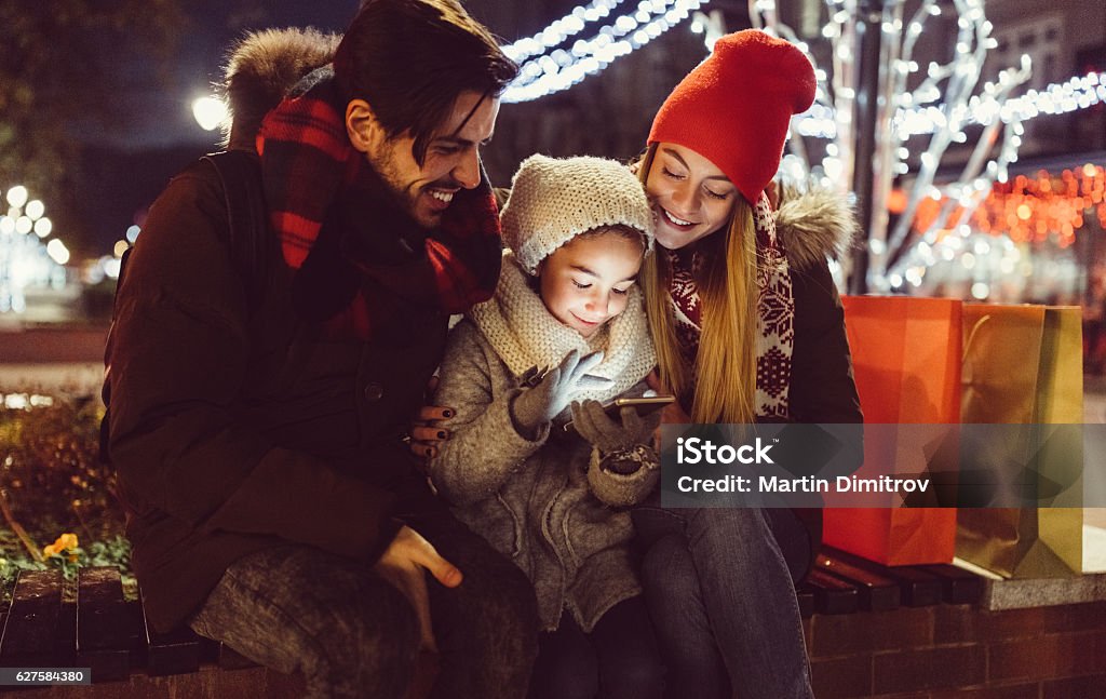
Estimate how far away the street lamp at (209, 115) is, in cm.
730.9
